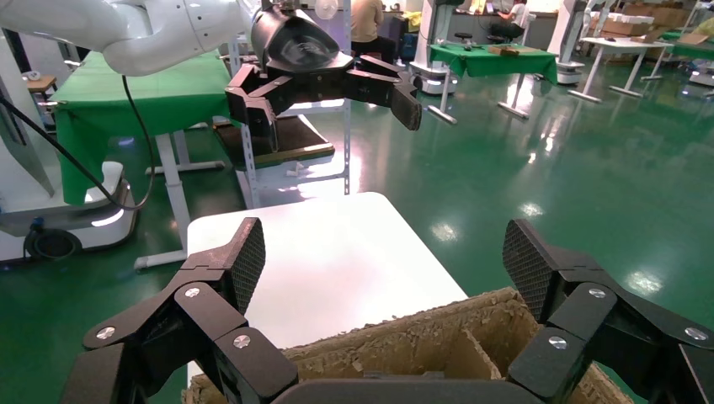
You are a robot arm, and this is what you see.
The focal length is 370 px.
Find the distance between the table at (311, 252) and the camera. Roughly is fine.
94 cm
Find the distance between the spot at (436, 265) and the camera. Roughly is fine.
93 cm
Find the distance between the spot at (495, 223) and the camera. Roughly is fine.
232 cm
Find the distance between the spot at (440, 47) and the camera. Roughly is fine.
369 cm
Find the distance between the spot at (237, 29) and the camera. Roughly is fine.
56 cm
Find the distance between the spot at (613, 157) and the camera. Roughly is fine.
326 cm
